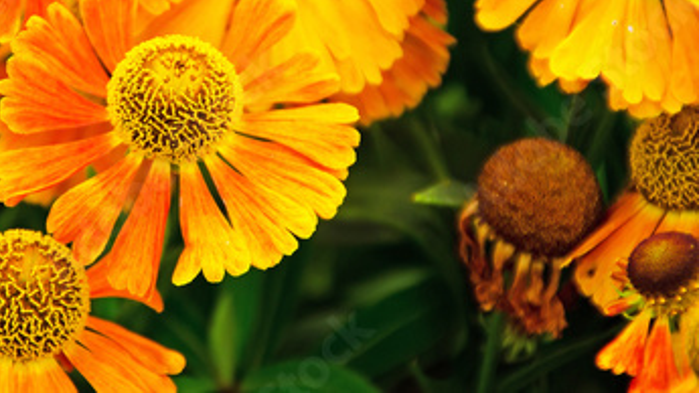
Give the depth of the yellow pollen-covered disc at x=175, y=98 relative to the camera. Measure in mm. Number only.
304
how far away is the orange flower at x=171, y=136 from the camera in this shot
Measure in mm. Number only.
308
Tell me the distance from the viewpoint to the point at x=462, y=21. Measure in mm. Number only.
349
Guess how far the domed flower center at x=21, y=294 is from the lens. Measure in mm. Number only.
305
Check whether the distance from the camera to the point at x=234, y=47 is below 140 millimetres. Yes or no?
no
